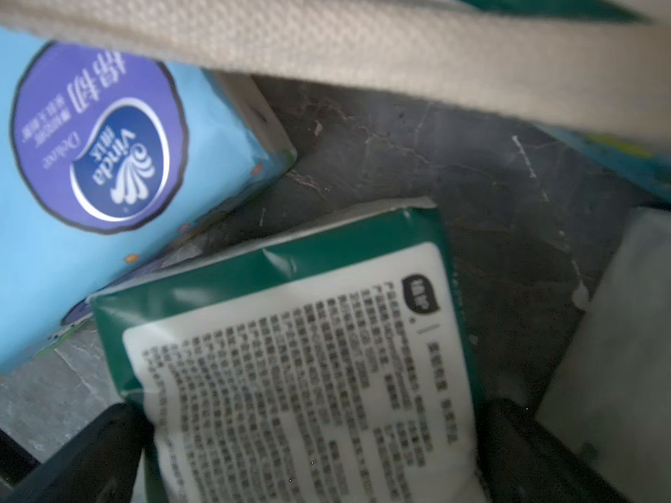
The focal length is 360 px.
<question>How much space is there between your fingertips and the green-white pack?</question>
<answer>I'd put it at 18 mm.</answer>
